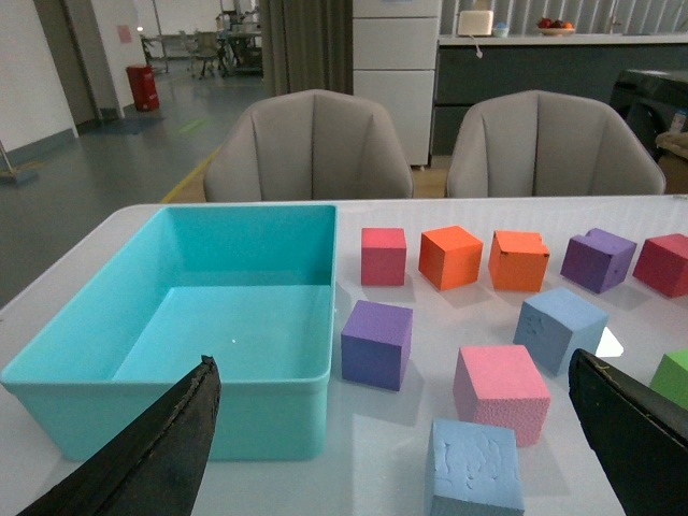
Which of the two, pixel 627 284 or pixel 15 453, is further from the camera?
pixel 627 284

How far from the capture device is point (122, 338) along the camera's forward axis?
463 mm

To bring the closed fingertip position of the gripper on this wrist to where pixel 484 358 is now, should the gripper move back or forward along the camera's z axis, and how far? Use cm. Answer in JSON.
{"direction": "forward", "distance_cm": 27.1}

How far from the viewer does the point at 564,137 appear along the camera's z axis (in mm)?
1042

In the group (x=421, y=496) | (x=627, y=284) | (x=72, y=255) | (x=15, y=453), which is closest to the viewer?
(x=421, y=496)

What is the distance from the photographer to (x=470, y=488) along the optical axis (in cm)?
27.3

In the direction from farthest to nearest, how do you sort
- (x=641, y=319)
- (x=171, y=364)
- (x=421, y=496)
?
(x=641, y=319)
(x=171, y=364)
(x=421, y=496)

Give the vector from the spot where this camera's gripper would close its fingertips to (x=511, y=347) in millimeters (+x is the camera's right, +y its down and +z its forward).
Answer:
(141, 53, 280)

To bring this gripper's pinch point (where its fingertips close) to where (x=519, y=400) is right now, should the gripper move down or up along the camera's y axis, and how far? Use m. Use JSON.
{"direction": "down", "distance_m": 0.085}

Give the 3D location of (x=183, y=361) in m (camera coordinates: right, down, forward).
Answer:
(-0.174, 0.106, 0.465)

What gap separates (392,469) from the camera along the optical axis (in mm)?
352

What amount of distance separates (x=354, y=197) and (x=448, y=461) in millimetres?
813

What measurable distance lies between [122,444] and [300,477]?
31.1 cm

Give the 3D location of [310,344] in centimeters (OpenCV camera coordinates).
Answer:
(-3.8, 9.0, 48.6)

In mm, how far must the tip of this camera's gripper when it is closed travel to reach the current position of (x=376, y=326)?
314

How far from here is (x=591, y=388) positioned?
0.091 meters

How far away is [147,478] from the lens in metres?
0.070

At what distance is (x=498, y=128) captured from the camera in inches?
40.71

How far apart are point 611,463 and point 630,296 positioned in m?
0.574

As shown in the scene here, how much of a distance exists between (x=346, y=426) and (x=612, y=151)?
0.978 meters

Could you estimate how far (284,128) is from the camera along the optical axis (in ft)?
3.381

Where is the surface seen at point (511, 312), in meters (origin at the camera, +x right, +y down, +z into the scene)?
(0.210, 0.060, 0.536)

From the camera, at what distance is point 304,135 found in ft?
3.416

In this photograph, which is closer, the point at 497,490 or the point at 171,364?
the point at 497,490

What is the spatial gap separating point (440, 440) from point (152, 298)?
39.2 cm

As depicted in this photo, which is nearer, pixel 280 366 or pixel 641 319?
pixel 280 366
